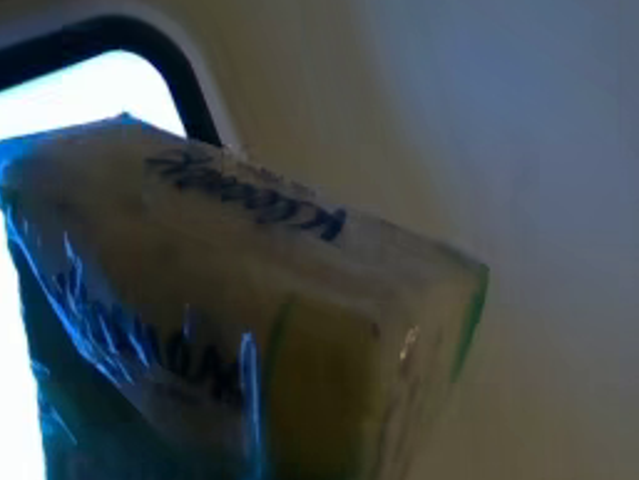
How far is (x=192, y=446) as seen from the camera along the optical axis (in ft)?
0.278

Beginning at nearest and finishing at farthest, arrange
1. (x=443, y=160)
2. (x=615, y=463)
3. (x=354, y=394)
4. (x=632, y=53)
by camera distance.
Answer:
(x=354, y=394) → (x=632, y=53) → (x=443, y=160) → (x=615, y=463)

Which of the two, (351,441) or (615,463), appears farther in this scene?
(615,463)

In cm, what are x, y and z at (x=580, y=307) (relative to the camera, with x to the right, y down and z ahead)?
(6.2, 1.6, 19.2)

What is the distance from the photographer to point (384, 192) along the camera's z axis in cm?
19.6

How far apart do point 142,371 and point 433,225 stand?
122 mm

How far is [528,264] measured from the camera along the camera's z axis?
0.630ft

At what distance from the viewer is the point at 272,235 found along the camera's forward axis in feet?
0.266

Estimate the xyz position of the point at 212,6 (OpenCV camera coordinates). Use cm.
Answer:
(-2.5, -5.5, 19.0)

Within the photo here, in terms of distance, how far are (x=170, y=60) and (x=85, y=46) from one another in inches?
0.71

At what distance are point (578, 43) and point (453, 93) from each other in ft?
0.090

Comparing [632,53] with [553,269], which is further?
[553,269]

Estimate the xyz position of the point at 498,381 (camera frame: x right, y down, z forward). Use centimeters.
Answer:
(4.6, 3.7, 21.0)

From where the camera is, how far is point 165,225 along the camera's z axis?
3.20 inches

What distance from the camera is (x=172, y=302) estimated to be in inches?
3.07

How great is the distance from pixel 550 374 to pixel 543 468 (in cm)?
3.2

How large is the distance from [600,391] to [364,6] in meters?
0.109

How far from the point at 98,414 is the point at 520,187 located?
120 millimetres

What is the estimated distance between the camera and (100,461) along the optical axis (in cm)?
9.5

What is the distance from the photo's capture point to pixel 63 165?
89mm

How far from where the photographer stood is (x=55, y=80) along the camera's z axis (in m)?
0.136

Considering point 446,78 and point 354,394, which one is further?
point 446,78

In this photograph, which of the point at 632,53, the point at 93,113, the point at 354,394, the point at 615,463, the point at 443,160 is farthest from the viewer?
the point at 615,463
